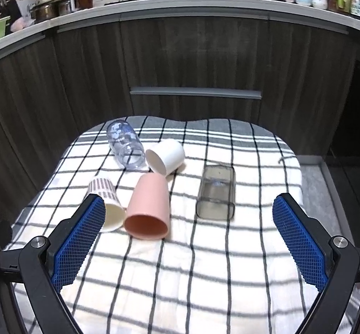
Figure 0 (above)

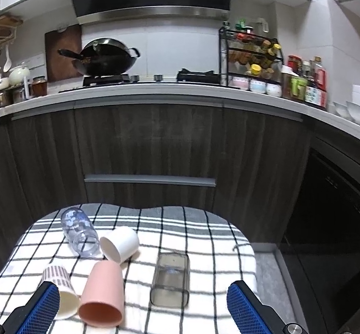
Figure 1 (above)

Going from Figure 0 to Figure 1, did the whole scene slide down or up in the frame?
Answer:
down
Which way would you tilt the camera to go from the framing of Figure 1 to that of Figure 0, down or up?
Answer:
down
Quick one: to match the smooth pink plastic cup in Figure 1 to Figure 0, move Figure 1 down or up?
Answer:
up
